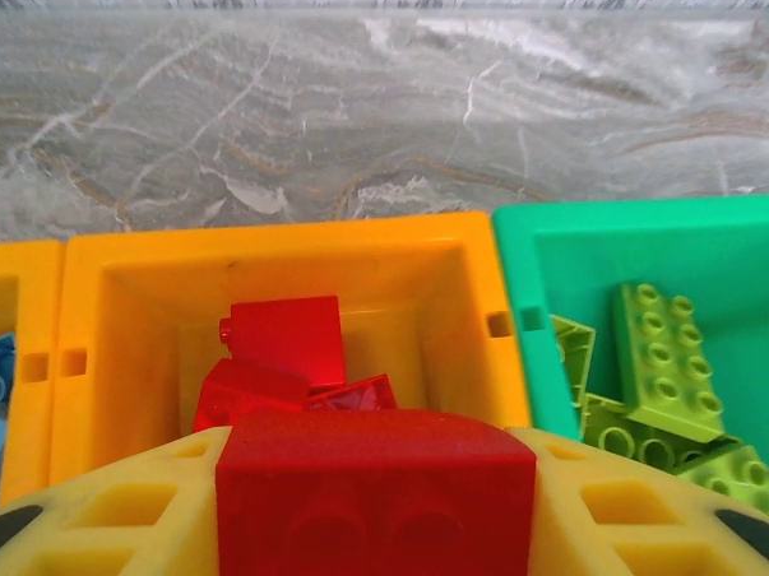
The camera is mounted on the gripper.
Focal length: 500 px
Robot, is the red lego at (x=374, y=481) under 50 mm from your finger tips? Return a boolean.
True
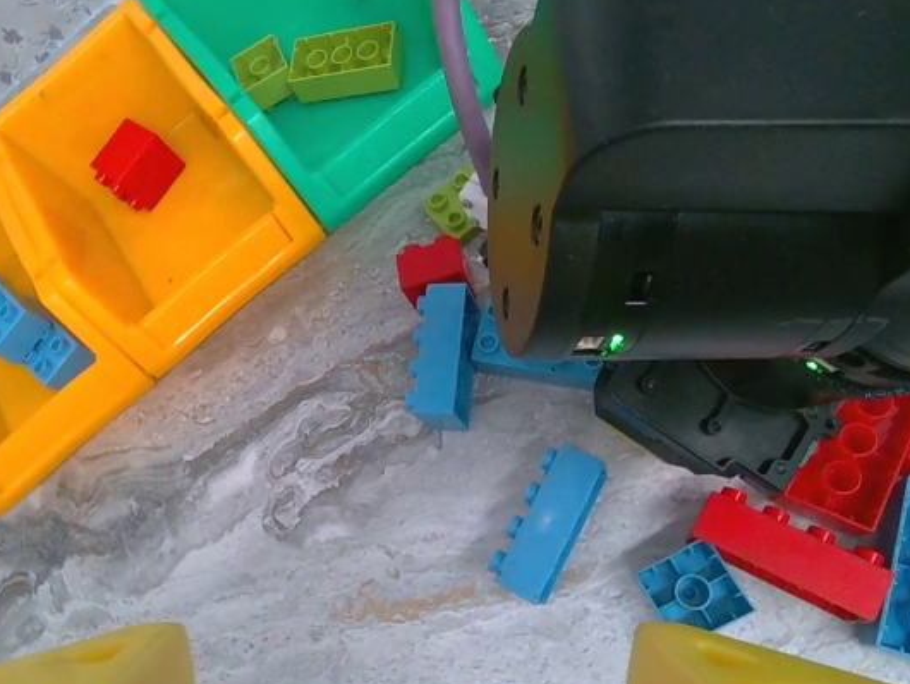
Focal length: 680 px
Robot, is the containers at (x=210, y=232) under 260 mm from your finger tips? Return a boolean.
False
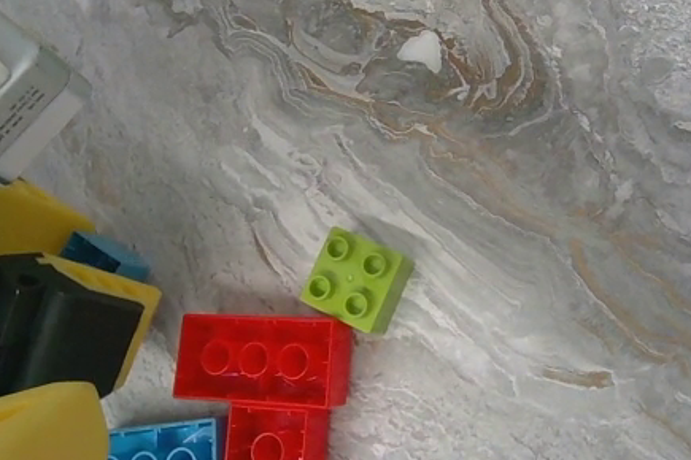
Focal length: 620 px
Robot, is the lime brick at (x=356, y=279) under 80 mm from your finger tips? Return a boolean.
False
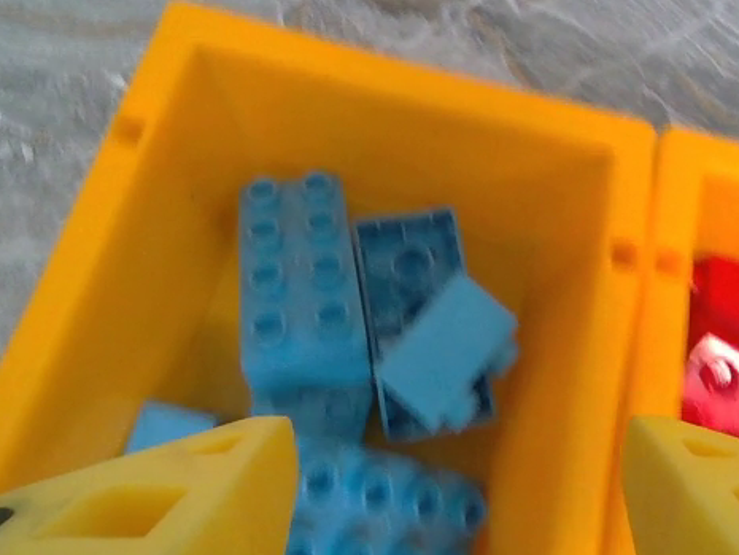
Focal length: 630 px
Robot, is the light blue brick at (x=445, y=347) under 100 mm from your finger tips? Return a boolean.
True
